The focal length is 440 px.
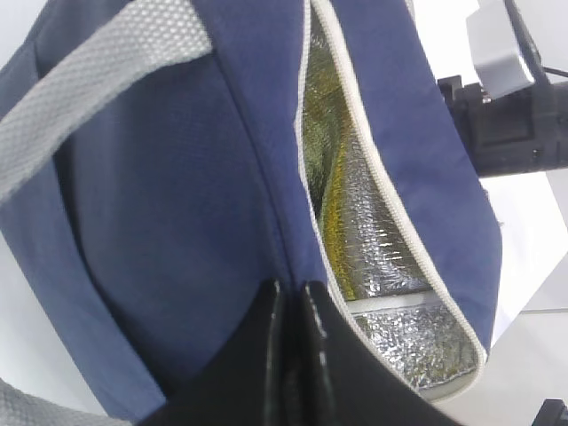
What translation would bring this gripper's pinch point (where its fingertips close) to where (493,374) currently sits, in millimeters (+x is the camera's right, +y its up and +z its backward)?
(516, -404, -972)

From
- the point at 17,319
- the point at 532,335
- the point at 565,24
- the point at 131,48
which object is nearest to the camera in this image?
the point at 131,48

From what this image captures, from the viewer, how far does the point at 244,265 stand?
112mm

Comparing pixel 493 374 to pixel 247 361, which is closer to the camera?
pixel 247 361

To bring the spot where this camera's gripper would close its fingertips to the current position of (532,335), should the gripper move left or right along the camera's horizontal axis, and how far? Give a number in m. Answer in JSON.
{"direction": "right", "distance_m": 0.556}

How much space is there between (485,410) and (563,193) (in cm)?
64.7

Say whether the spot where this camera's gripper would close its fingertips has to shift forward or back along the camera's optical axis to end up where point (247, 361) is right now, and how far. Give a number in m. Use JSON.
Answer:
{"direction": "back", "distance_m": 0.042}

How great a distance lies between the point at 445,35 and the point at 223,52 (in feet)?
2.217

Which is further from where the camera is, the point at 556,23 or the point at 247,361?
the point at 556,23

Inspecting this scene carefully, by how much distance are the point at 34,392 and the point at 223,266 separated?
20.2 centimetres

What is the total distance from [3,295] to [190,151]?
8.12 inches

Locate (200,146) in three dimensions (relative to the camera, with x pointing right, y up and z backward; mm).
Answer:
(-21, 13, -107)

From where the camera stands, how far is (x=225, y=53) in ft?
0.319

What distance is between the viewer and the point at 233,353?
3.20 inches

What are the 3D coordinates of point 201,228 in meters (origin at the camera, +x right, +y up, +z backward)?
(-0.022, -0.008, -0.115)

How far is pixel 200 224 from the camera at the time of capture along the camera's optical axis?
115 mm

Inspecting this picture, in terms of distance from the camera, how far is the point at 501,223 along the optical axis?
2.119 ft

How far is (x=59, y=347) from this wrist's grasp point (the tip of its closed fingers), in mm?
203

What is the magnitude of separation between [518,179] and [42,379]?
0.715 meters

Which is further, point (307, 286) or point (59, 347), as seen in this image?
point (59, 347)

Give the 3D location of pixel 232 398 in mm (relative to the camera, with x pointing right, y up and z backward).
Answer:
(-8, -30, -67)

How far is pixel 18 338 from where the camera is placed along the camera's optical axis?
0.816 ft

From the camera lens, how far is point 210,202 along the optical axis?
111 millimetres

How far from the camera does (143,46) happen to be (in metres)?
0.095

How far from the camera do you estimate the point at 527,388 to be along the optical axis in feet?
3.397

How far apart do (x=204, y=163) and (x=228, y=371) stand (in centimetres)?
5.1

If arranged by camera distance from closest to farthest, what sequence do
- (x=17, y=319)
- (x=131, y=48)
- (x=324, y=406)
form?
(x=324, y=406) < (x=131, y=48) < (x=17, y=319)
